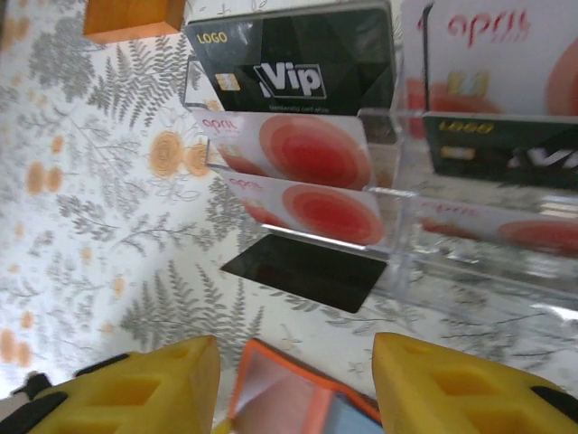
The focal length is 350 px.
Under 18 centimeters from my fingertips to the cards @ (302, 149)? yes
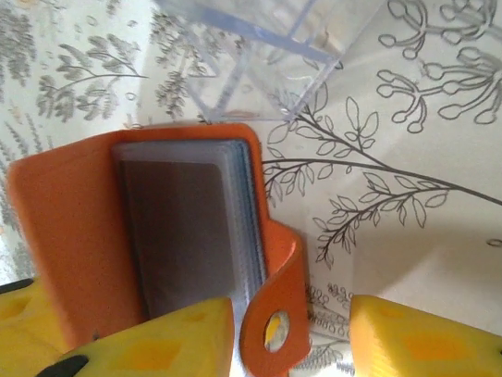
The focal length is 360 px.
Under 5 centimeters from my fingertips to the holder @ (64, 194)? no
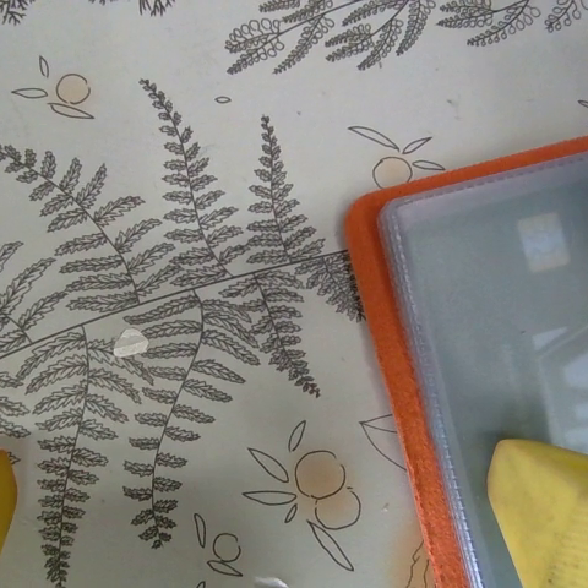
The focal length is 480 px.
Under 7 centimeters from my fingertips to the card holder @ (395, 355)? yes
